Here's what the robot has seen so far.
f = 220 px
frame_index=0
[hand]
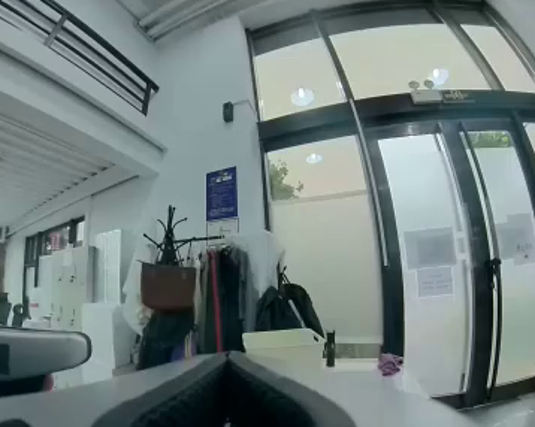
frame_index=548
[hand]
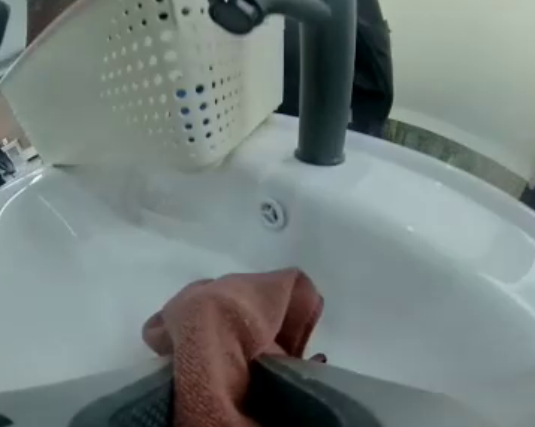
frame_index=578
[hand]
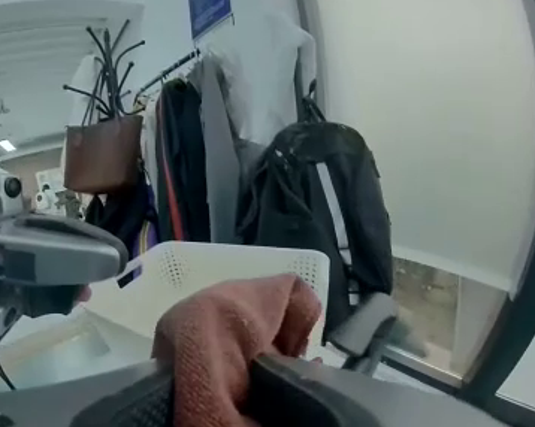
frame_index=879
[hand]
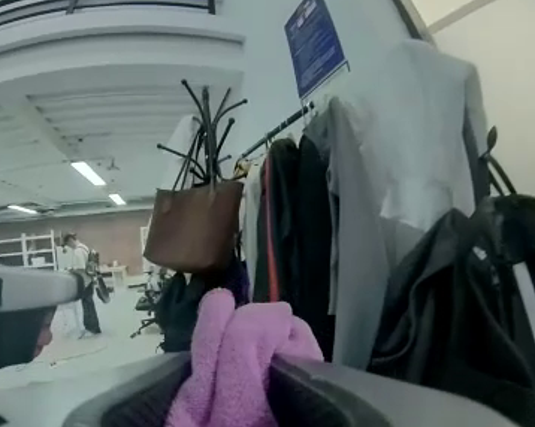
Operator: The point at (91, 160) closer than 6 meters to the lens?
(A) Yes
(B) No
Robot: (A) Yes
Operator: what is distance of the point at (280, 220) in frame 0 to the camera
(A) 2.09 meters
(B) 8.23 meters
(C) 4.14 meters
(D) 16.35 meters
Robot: (A) 2.09 meters
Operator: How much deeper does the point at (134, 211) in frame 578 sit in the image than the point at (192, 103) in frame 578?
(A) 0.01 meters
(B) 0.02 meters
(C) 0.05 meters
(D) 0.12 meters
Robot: (D) 0.12 meters
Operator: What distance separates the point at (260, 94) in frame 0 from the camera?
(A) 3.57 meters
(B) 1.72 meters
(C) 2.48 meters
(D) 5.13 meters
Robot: (C) 2.48 meters
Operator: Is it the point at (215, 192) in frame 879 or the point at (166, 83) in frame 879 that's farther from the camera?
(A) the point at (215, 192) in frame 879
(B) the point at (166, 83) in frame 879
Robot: (B) the point at (166, 83) in frame 879
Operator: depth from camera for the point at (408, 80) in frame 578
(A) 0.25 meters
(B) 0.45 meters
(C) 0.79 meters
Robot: (C) 0.79 meters
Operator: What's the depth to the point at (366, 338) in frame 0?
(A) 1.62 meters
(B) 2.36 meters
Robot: (A) 1.62 meters
